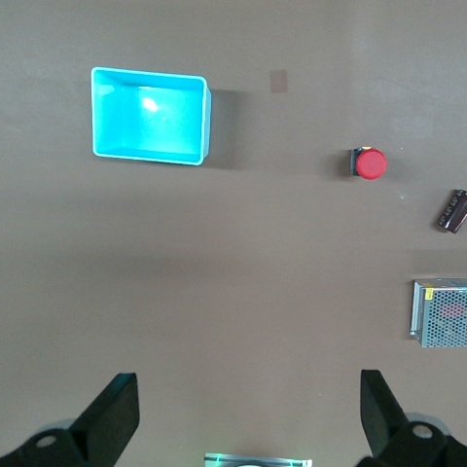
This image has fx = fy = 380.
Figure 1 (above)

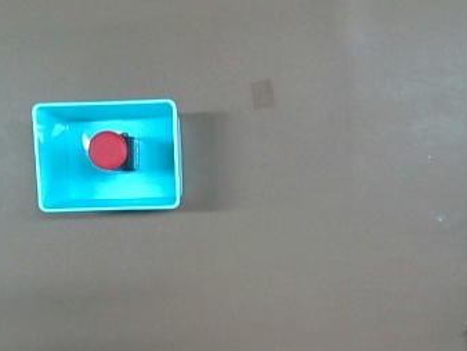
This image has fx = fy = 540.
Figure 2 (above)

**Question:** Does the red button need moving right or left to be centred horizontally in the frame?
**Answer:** right

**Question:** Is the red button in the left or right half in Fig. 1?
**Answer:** right

